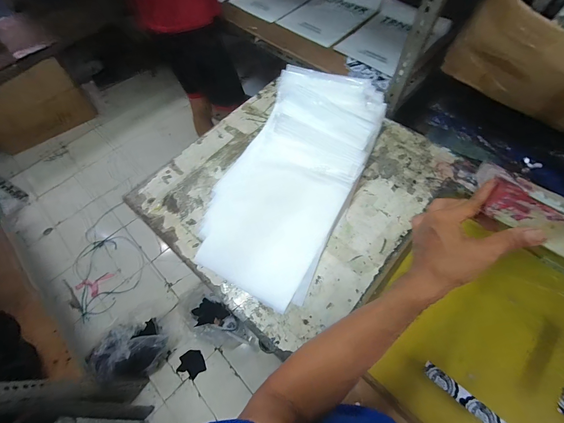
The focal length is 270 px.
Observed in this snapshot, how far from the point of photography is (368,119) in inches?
27.86

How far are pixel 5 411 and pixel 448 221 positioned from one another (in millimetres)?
1011

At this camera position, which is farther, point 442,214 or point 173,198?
point 173,198

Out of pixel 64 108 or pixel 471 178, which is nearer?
pixel 471 178

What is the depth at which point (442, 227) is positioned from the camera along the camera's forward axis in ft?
1.035

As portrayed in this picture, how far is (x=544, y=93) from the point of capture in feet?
1.998

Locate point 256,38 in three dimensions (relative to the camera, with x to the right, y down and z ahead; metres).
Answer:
(-0.094, -0.645, 1.014)

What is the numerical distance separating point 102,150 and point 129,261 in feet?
3.378

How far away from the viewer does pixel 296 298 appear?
1.971 ft

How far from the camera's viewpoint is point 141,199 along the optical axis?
2.409ft

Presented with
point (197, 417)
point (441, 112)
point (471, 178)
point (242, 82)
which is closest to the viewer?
point (471, 178)

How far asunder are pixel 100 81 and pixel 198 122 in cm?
136.6

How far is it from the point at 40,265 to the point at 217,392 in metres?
1.116

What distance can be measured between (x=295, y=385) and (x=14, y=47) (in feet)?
8.111

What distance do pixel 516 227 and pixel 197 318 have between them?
1190 mm

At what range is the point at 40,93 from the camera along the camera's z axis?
5.447ft

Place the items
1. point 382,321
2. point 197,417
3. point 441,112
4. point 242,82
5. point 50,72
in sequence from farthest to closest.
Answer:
1. point 50,72
2. point 242,82
3. point 197,417
4. point 441,112
5. point 382,321

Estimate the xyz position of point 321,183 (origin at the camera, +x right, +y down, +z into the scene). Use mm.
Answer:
(100, -71, 695)

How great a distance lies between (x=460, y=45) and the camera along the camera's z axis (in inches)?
27.82

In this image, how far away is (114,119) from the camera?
1.878 meters

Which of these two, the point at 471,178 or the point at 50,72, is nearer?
the point at 471,178

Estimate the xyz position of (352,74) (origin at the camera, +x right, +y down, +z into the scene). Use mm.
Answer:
(226, -438, 870)

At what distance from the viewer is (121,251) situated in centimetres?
149.7
